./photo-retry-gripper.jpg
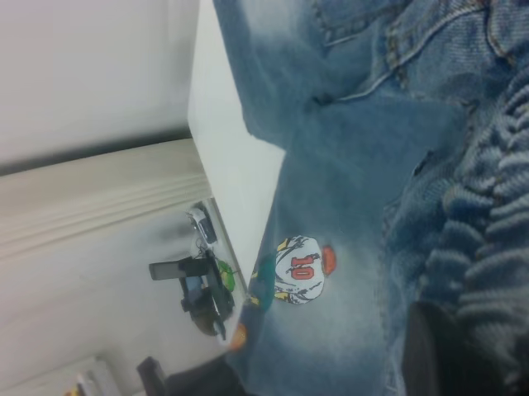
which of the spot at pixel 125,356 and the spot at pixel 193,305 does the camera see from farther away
The spot at pixel 125,356
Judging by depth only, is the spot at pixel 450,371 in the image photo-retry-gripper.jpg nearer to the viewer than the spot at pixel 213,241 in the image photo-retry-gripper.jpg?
Yes
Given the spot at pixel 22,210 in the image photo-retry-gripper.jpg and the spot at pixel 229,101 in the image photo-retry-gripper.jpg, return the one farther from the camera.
The spot at pixel 22,210 in the image photo-retry-gripper.jpg
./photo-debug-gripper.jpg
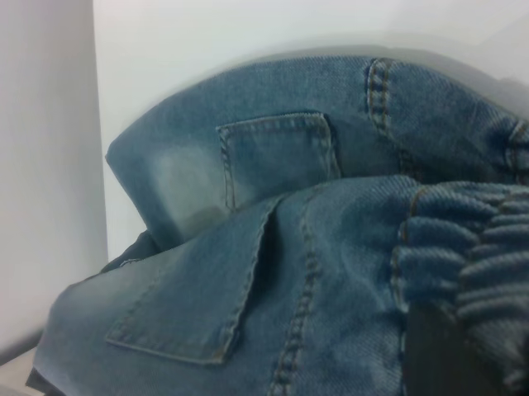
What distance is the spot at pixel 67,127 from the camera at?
0.591 m
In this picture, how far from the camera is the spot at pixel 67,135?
0.604 m
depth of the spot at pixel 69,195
0.712 m
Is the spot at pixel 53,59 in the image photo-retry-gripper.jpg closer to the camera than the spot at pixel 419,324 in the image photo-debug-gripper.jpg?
No
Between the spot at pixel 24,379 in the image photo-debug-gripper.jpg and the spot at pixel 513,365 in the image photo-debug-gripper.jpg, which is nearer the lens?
The spot at pixel 513,365 in the image photo-debug-gripper.jpg
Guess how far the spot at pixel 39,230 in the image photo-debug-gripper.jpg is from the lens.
0.739 m
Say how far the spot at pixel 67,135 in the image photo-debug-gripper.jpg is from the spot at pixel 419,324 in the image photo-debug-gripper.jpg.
0.569 m
